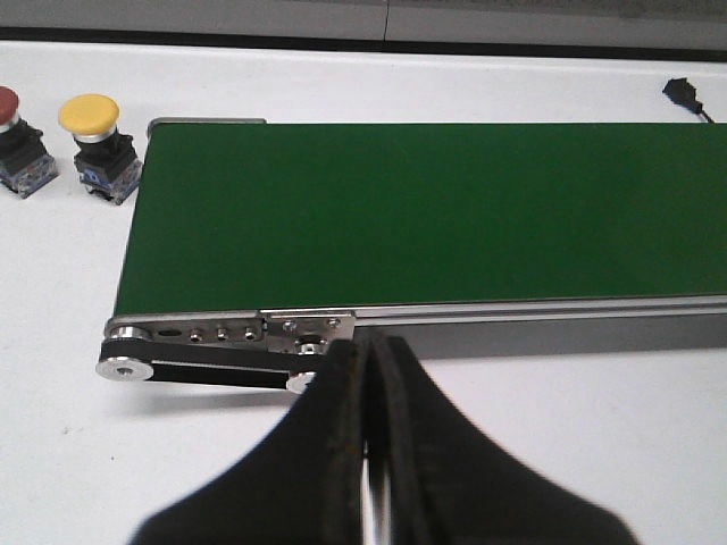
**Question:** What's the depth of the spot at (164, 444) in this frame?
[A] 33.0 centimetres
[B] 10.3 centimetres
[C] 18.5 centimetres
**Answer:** A

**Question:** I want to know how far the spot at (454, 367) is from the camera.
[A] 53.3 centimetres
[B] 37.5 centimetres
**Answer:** B

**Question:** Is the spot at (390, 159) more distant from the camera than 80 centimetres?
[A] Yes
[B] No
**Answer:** B

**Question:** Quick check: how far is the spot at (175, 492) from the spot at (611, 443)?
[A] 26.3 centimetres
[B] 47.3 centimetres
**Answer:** A

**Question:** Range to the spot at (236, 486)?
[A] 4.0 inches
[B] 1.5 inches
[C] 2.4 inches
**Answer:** C

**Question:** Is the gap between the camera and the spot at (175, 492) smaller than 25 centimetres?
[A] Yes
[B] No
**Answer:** B

